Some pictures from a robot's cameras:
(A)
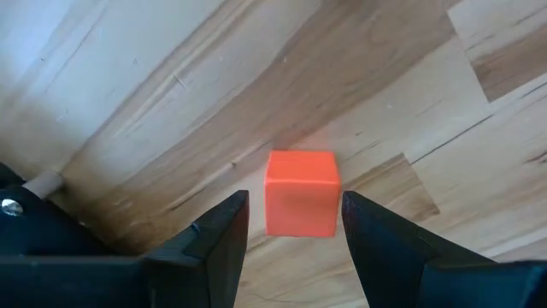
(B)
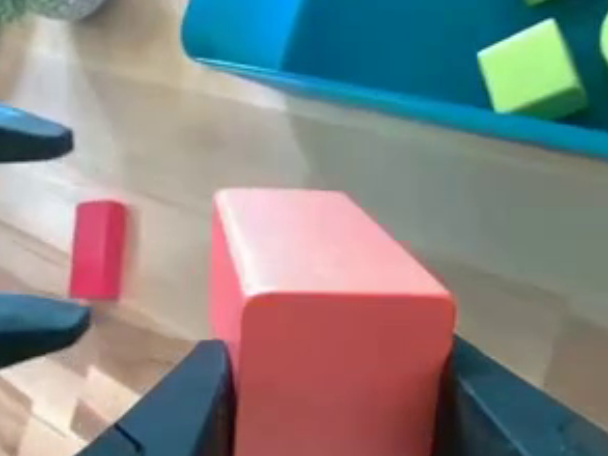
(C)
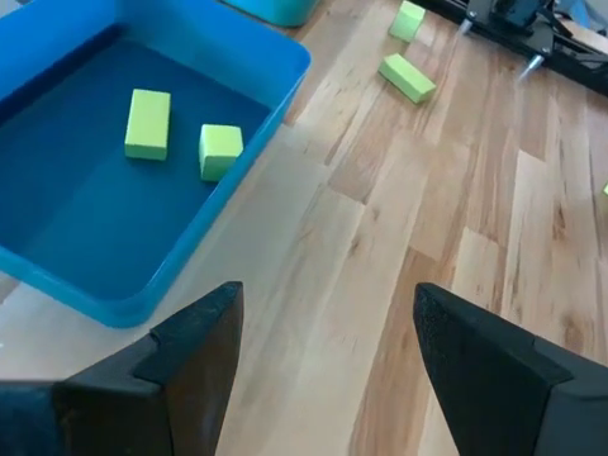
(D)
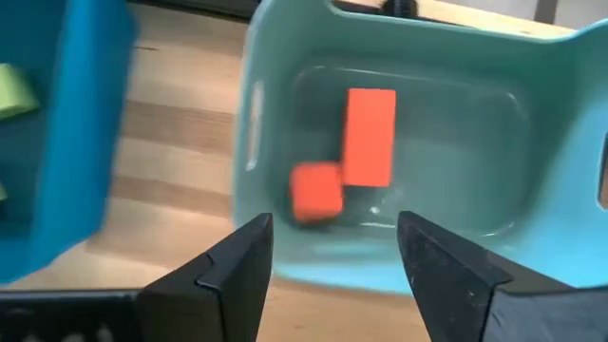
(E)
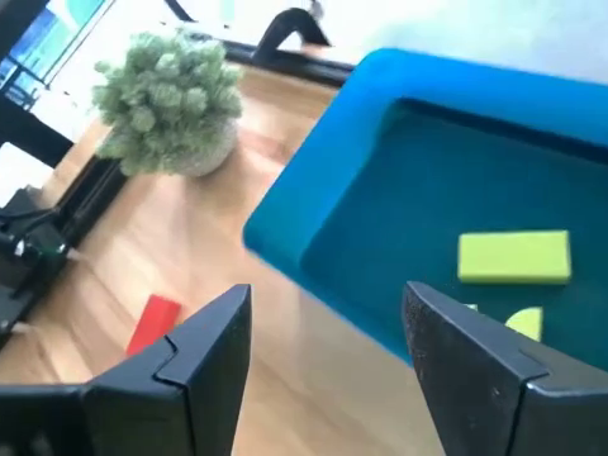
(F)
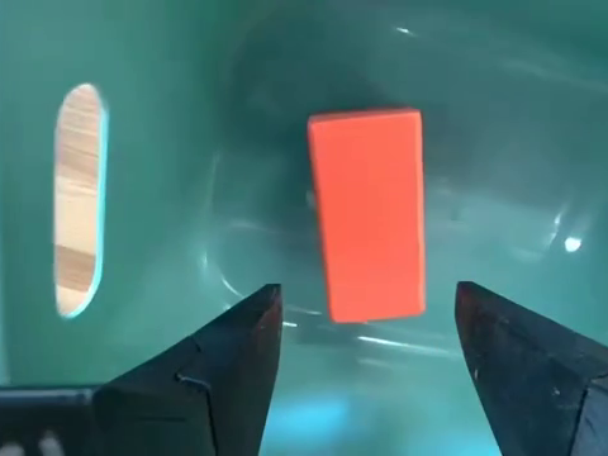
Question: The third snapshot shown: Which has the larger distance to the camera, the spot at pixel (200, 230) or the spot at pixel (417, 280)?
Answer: The spot at pixel (417, 280).

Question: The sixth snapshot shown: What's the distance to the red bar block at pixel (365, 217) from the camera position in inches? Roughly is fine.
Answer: Approx. 5 in.

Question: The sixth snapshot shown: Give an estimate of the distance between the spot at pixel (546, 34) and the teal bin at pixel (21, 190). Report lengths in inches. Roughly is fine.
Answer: Approx. 6 in.

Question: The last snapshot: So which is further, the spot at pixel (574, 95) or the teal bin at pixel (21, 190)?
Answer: The spot at pixel (574, 95).

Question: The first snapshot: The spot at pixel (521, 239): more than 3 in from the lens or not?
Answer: Yes.

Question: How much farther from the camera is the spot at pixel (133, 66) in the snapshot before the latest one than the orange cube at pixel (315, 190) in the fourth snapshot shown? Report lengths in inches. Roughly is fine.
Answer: 6 in.

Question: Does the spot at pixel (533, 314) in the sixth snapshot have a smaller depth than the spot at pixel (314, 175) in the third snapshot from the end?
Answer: Yes.

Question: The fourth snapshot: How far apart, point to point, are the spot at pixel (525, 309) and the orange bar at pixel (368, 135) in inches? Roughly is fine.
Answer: Approx. 6 in.

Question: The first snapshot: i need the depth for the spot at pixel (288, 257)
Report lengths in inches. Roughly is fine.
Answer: Approx. 7 in.

